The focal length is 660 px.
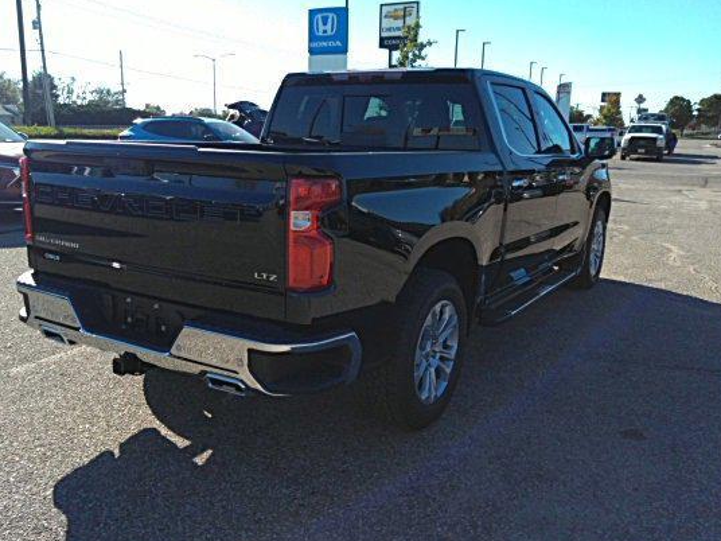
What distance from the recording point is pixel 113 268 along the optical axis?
10.5ft

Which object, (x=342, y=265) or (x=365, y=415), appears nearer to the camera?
(x=342, y=265)

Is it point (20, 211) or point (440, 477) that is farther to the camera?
point (20, 211)

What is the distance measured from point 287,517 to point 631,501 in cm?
156

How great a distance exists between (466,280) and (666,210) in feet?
37.7

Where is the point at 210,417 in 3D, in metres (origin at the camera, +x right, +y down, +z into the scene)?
(-0.84, 0.83, 3.67)

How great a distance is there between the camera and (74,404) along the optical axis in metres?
3.77

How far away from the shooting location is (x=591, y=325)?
567 cm

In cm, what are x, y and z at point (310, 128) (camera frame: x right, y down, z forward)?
(-38, -107, 494)

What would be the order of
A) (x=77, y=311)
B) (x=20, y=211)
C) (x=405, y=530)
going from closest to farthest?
1. (x=405, y=530)
2. (x=77, y=311)
3. (x=20, y=211)

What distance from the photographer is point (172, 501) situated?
113 inches

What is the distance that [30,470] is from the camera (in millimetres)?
3063

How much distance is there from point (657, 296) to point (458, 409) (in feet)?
12.1

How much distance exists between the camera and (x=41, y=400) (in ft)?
12.4

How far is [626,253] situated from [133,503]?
25.6 ft

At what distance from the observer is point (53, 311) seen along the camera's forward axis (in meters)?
3.32

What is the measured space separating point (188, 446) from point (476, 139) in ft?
8.39

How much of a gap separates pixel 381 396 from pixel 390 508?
0.60 meters

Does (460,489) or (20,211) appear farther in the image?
(20,211)

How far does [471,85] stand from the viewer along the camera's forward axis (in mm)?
4325

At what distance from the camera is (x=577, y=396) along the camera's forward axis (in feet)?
13.6

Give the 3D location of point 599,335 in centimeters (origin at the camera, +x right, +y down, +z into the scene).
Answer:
(194, 53, 539)

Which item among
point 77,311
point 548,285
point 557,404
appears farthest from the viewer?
point 548,285
